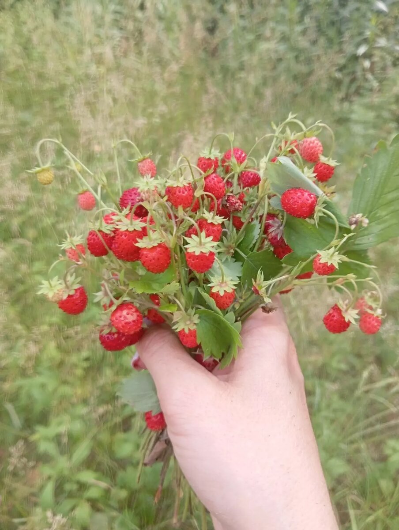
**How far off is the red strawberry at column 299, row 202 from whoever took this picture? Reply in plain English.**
Along the camera's viewing axis, the red strawberry at column 299, row 202 is 25.6 centimetres out.

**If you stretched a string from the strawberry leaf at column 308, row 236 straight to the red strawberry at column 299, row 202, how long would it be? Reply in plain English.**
The real-world distance between the strawberry leaf at column 308, row 236 and the red strawberry at column 299, row 202 is approximately 2.3 centimetres.

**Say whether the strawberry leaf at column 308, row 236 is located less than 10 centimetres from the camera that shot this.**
no

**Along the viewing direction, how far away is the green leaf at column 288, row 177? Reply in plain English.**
The depth of the green leaf at column 288, row 177 is 26.3 centimetres.

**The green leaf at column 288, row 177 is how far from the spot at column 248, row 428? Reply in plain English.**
The estimated distance from the green leaf at column 288, row 177 to the spot at column 248, row 428 is 10.9 centimetres.

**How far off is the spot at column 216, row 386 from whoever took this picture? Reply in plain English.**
The z-distance from the camera to the spot at column 216, row 386 is 28.6 centimetres.

